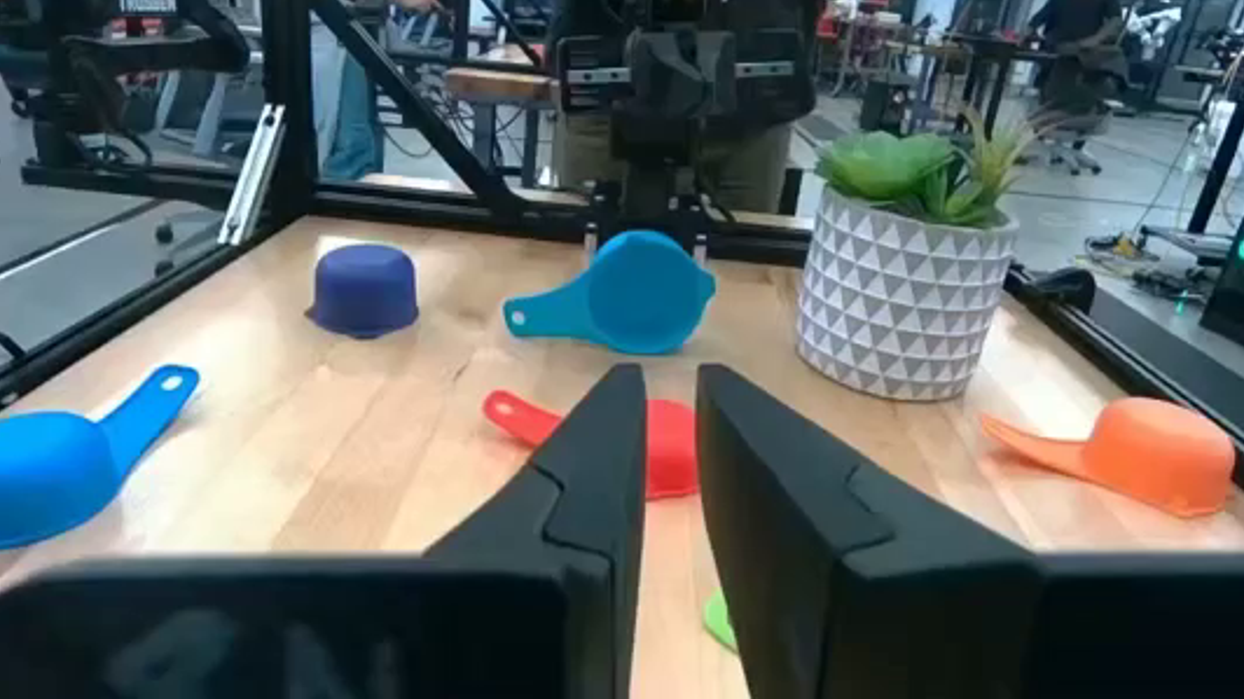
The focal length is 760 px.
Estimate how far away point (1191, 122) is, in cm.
425.0
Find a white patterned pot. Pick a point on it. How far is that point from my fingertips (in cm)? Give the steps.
Where the fingertips would meet: at (684, 408), depth ≈ 10.9 cm
White patterned pot: at (901, 288), depth ≈ 48.8 cm
Ahead = object depth − fingertip depth = 48.8 − 10.9 = 37.9 cm
Right of the fingertips ≈ 17.6 cm
Down from the fingertips ≈ -1.2 cm
Total distance = √(ahead² + right² + down²) = √(37.9² + 17.6² + (-1.2)²) = 41.8 cm
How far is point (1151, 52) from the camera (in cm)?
425.9
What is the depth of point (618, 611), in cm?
6.2
